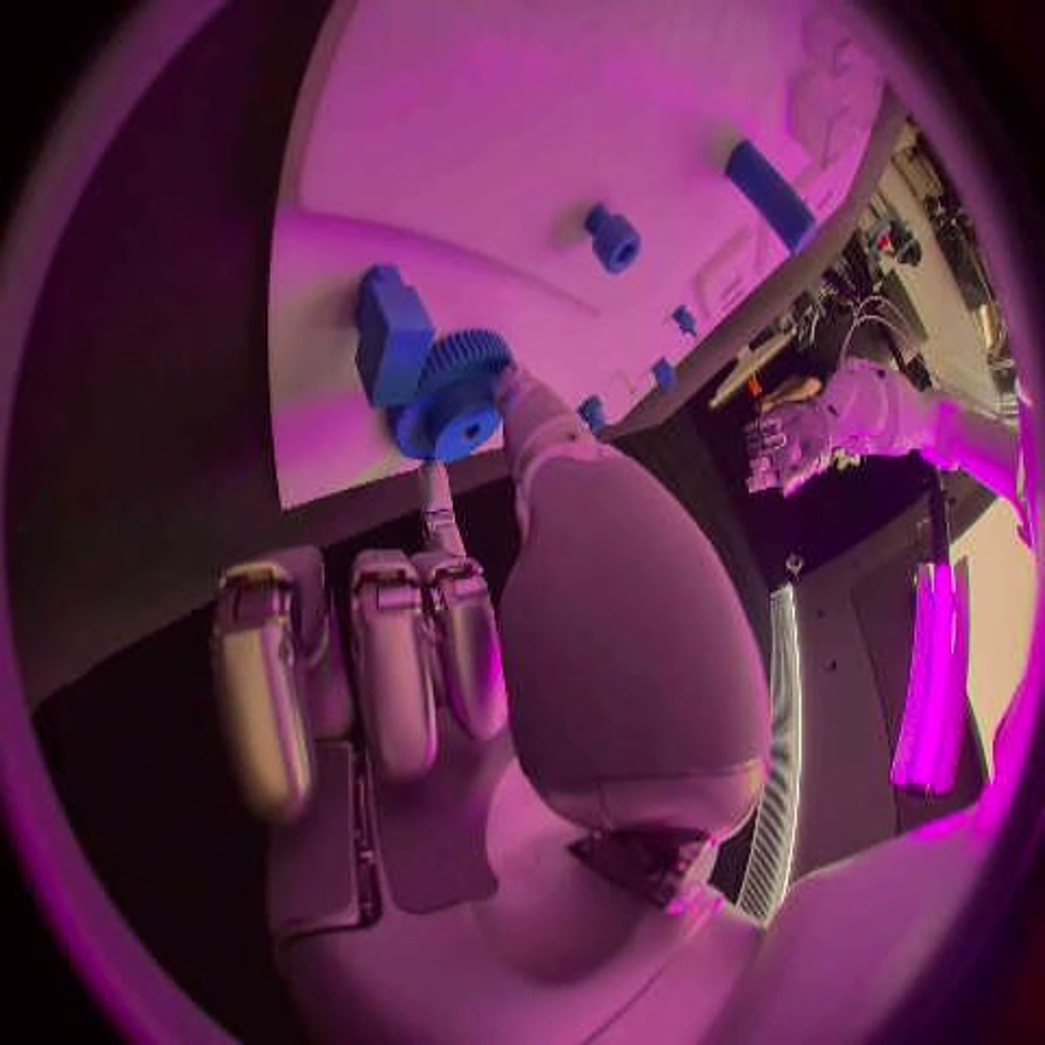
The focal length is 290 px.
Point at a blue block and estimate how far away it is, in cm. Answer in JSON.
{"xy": [397, 336], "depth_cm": 5.6}
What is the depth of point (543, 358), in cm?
14.8
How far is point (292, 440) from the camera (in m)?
0.088
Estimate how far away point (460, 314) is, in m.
0.092
